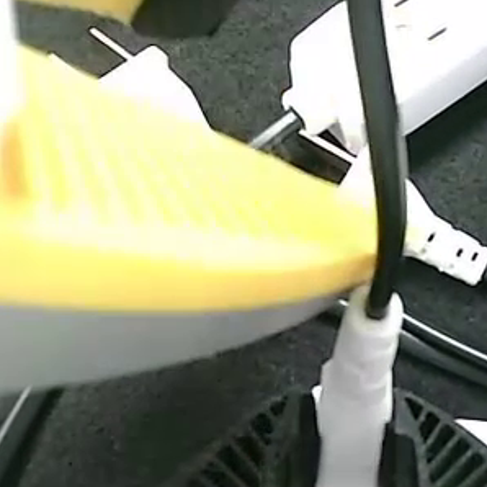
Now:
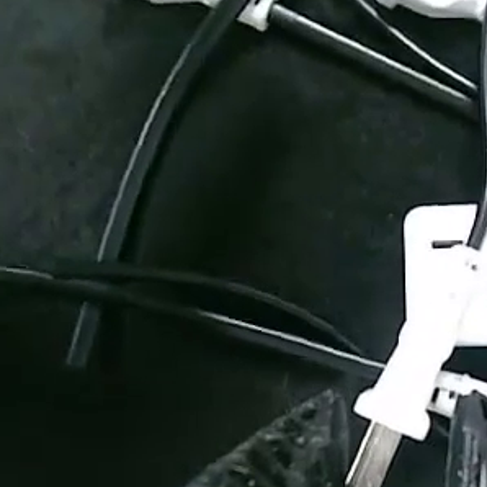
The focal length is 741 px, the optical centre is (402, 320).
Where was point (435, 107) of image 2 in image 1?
hidden
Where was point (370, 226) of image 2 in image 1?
hidden
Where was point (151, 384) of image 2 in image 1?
out of view
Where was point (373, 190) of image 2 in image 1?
hidden
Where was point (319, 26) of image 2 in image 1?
hidden
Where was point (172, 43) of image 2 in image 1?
hidden
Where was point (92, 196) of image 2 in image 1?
out of view
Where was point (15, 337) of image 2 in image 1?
out of view
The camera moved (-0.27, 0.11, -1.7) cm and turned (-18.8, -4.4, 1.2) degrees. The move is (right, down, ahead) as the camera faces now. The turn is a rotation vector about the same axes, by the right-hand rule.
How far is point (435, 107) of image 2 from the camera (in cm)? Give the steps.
Same point in image 1: hidden, so can't triangulate
Estimated depth ≈ 17.3 cm
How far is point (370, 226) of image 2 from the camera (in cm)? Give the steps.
Same point in image 1: hidden, so can't triangulate
Estimated depth ≈ 17.2 cm
